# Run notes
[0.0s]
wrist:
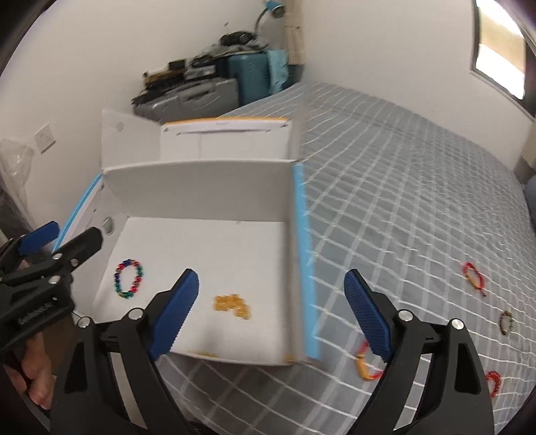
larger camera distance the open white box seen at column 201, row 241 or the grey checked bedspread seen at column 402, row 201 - The grey checked bedspread
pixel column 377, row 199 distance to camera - 41.1 cm
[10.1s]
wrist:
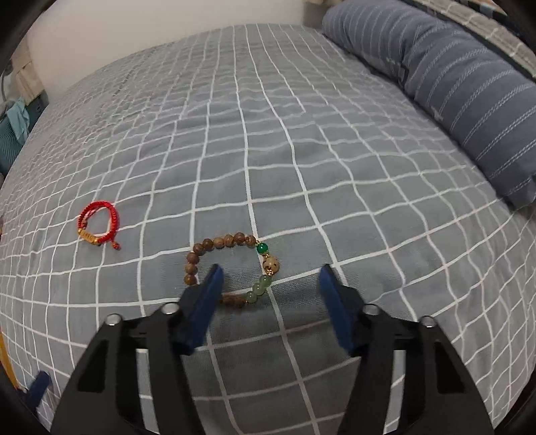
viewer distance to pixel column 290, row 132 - 23.7 cm
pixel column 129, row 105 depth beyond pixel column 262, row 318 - 20.8 cm
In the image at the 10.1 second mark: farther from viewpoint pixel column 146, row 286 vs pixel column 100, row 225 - Pixel column 100, row 225
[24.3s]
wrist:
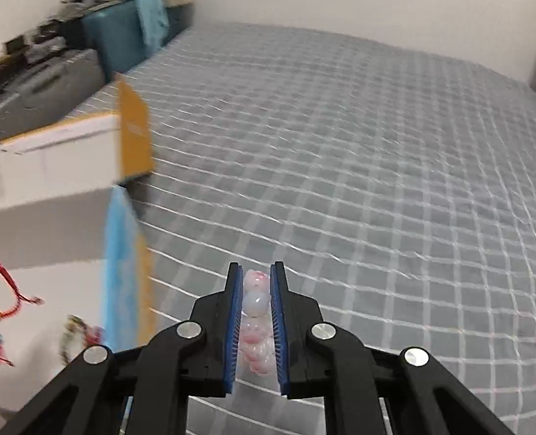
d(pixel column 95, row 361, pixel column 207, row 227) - 35.3 cm
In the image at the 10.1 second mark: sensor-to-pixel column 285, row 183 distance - 18.6 cm
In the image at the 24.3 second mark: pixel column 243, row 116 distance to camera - 64.5 cm
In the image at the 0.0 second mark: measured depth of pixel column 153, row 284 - 26.4 cm
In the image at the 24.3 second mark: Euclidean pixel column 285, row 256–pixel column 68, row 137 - 44.3 cm
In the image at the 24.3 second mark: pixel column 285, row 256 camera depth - 38.0 cm
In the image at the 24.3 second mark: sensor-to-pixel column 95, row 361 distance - 6.0 cm
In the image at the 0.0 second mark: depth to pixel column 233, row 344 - 21.6 cm
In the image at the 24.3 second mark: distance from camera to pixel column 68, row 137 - 45.5 cm
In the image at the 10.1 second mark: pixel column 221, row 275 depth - 11.7 cm
